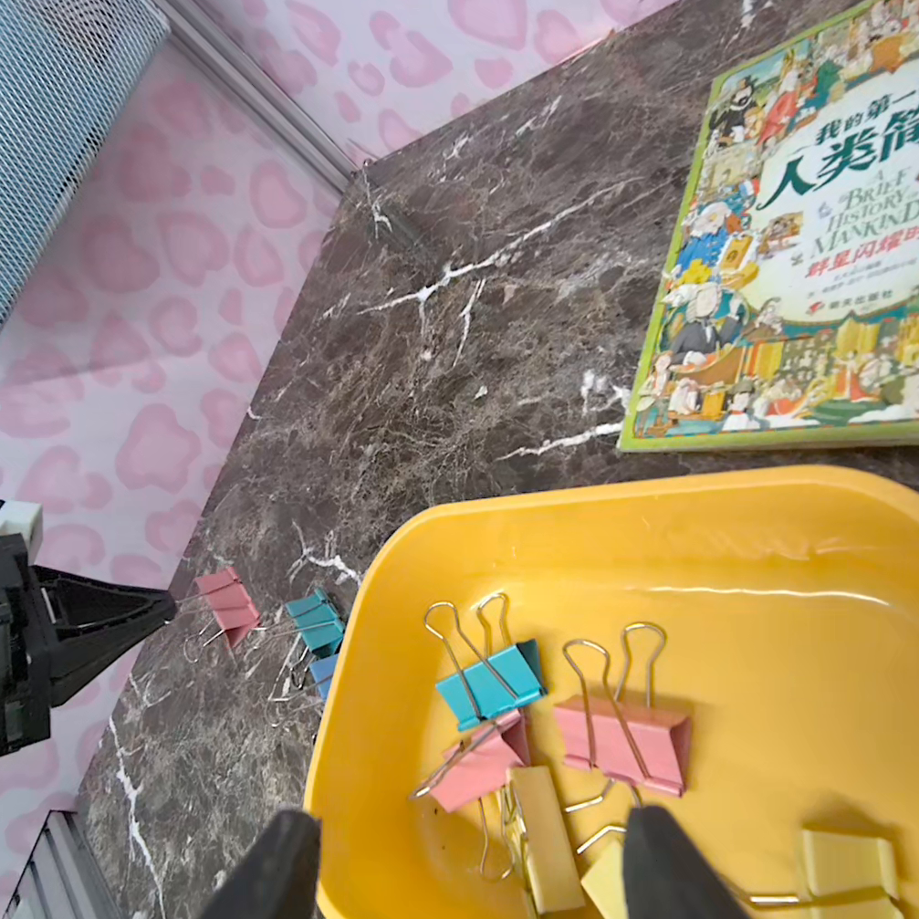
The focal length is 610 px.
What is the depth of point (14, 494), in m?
0.58
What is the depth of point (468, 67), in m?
0.57
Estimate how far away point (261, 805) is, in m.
0.40
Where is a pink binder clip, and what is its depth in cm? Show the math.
Position in the image: (470, 777)
Endpoints: (436, 798), (524, 730)
Size in pixels = √((524 − 436)² + (798 − 730)²) = 111 px
Actual size ≈ 5.0 cm
Depth = focal length × actual size / size in pixels = 610 × 5.0 / 111 = 27.5 cm
